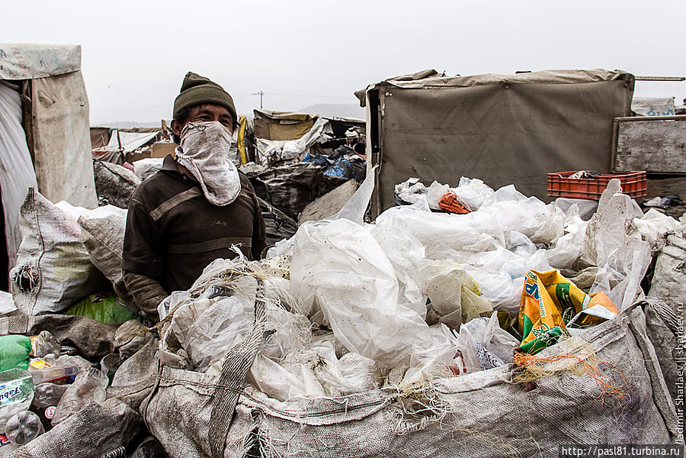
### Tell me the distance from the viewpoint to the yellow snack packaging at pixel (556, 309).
170 cm.

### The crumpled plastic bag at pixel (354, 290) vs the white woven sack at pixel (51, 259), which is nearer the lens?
The crumpled plastic bag.

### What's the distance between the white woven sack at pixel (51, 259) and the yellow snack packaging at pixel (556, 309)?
236 cm.

